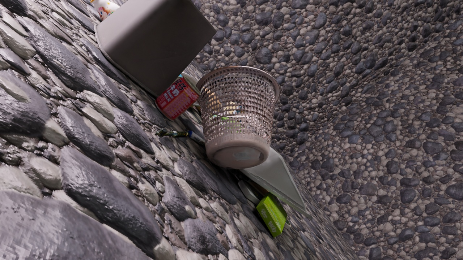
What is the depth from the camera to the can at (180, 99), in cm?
77.9
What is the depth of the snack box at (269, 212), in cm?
87.0
